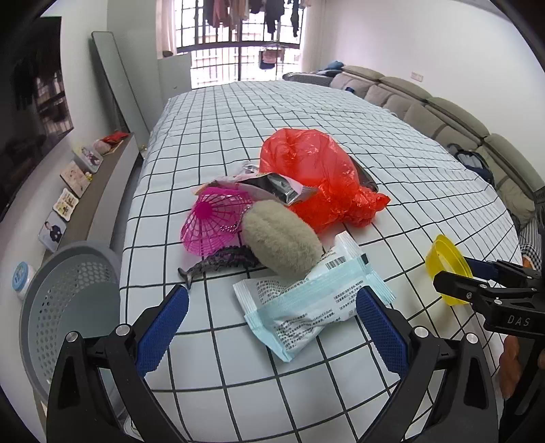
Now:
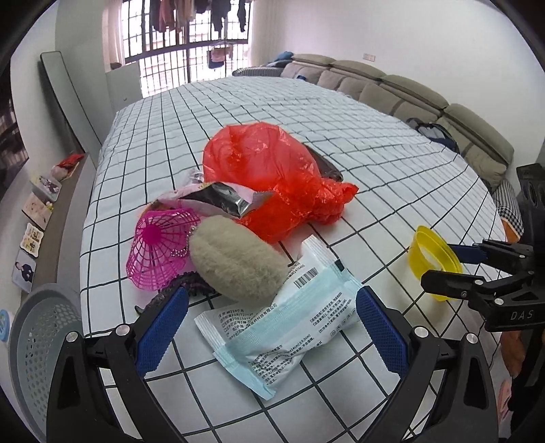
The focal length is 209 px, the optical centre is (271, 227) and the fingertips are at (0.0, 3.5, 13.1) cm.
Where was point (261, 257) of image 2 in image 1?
[303, 236]
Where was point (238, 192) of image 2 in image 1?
[291, 184]
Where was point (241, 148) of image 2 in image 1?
[295, 149]
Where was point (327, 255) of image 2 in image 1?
[356, 249]
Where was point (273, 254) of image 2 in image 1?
[313, 236]
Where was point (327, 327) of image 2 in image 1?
[347, 306]
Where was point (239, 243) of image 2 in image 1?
[287, 222]
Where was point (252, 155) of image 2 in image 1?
[305, 156]
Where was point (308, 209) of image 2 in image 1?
[345, 209]
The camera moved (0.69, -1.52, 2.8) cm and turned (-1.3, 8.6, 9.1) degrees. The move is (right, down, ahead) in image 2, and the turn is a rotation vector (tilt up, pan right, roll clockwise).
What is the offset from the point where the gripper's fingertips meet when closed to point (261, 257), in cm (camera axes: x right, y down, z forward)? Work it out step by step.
In image 1: (303, 236)
Lens distortion: small
Without the rotation = (303, 236) rotated by (1.3, -8.6, -9.1) degrees = (272, 229)
Disparity in y = 229 - 257 = -28 px
Pixels from centre = 229 - 227 = 2 px
Depth = (focal length × move down - pixels from centre × move ahead) / disparity = (209 × (-1.52) - 2 × 2.8) / (-28) = (-317.68 - 5.6) / (-28) = -323.28 / (-28) = 11.5 cm
Right of the camera = (x - centre x) × depth / focal length = (261 - 271) × 11.5 / 209 = -0.6 cm
Down from the camera = (y - centre y) × depth / focal length = (257 - 227) × 11.5 / 209 = 1.7 cm
Offset = (right, down, depth) - fingertips = (-0.6, 1.7, 11.5) - (0.0, 3.5, 13.1) = (-0.6, -1.8, -1.6) cm
Would the fingertips close on that exact spot? no
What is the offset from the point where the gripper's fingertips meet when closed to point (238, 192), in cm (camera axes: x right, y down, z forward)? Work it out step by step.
In image 1: (291, 184)
Lens distortion: small
Without the rotation = (291, 184) rotated by (1.3, -8.6, -9.1) degrees = (252, 179)
Disparity in x = 252 - 238 = 14 px
Pixels from centre = 252 - 271 = -19 px
Depth = (focal length × move right - pixels from centre × move ahead) / disparity = (209 × 0.69 - (-19) × 2.8) / 14 = (144.21 - (-53.2)) / 14 = 197.41 / 14 = 14.1 cm
Right of the camera = (x - centre x) × depth / focal length = (238 - 271) × 14.1 / 209 = -2.2 cm
Down from the camera = (y - centre y) × depth / focal length = (192 - 227) × 14.1 / 209 = -2.4 cm
Offset = (right, down, depth) - fingertips = (-2.2, -2.4, 14.1) - (0.0, 3.5, 13.1) = (-2.2, -5.9, 1.0) cm
Would the fingertips close on that exact spot? no
